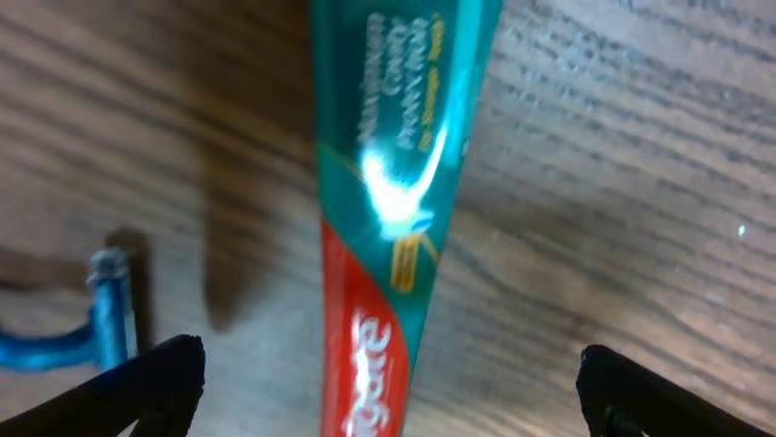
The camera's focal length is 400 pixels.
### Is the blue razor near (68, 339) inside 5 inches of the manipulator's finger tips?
yes

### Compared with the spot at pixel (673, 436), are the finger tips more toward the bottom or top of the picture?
The finger tips are closer to the top edge than the spot at pixel (673, 436).

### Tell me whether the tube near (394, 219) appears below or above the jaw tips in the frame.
The tube near (394, 219) appears above the jaw tips in the frame.

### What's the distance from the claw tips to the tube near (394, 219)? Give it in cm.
My estimate: 4.1 centimetres.

